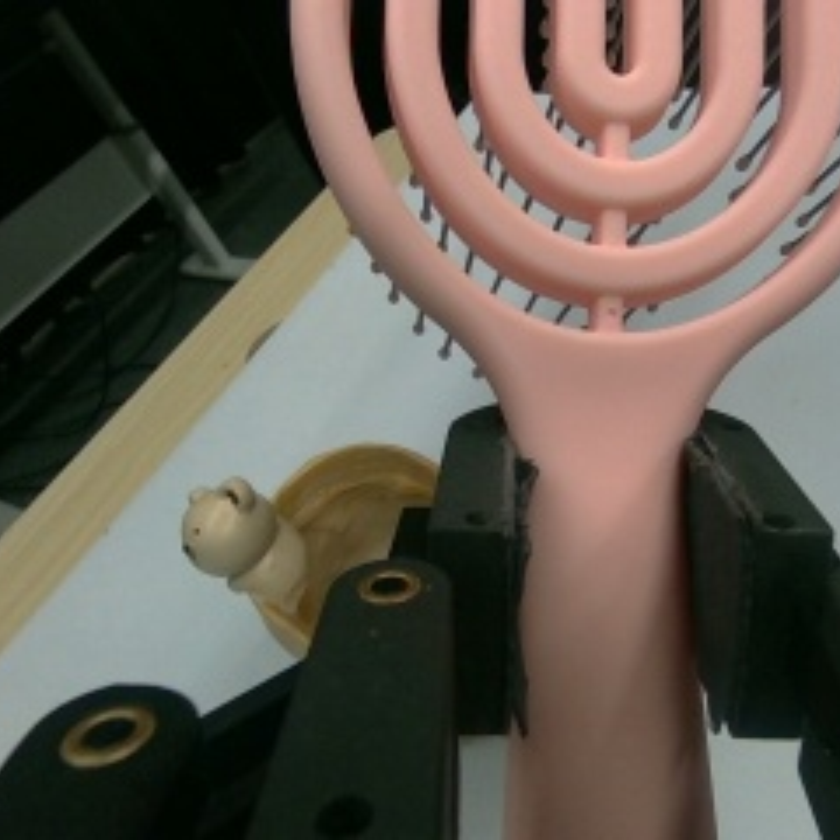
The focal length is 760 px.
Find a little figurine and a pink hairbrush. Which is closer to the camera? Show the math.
Little figurine: pixel (243, 544), depth ≈ 21.4 cm
Pink hairbrush: pixel (603, 390), depth ≈ 8.1 cm
Compare the depths: 8.1 < 21.4
Closer to the camera: pink hairbrush
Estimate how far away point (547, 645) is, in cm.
8.2
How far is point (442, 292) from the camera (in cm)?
7.9
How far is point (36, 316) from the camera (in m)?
1.613
